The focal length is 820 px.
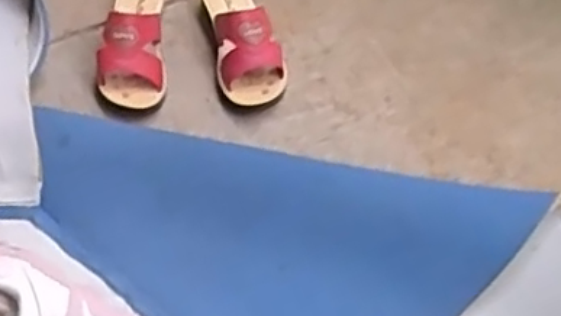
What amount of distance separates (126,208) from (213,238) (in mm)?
103

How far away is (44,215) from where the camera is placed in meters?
0.888

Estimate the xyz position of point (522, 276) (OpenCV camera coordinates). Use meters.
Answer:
(0.247, 0.122, 0.879)

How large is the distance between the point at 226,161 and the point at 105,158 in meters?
0.136

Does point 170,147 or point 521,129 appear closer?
point 170,147

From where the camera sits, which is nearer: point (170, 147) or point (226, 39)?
point (170, 147)

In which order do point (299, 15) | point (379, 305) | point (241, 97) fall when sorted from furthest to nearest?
point (299, 15)
point (241, 97)
point (379, 305)

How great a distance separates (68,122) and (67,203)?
10.9cm

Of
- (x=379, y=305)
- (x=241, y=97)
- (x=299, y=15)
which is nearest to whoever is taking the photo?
(x=379, y=305)

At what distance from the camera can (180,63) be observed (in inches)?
41.01

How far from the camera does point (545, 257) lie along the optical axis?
0.875m

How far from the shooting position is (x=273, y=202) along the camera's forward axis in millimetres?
873

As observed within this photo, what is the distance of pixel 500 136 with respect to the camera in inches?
41.83

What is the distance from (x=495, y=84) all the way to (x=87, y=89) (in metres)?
0.531

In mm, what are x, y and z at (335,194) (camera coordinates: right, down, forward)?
(57, 39, 878)

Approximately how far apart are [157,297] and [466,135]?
0.446m

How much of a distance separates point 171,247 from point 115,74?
254mm

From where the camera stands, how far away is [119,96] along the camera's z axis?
1.003 metres

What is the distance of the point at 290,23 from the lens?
110.8 centimetres

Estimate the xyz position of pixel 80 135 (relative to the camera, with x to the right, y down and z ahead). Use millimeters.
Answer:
(-227, -26, 916)

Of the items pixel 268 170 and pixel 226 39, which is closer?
pixel 268 170

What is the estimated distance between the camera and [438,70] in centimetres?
112.4

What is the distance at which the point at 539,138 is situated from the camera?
106.6 cm
